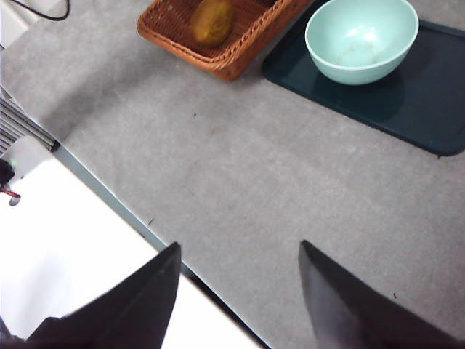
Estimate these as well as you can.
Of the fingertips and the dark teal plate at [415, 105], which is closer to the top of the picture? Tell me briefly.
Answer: The dark teal plate at [415, 105] is closer to the top edge than the fingertips.
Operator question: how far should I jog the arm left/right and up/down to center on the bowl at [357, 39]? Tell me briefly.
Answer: Just 0.154 m right and 0.079 m up.
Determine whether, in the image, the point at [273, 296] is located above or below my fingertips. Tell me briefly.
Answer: The point at [273, 296] appears below the fingertips in the image.
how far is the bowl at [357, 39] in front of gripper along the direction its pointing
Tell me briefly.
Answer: Still 0.354 m.
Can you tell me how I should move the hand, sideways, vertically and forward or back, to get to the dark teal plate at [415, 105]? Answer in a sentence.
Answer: The move is 0.199 m right, 0.010 m up and 0.268 m forward.
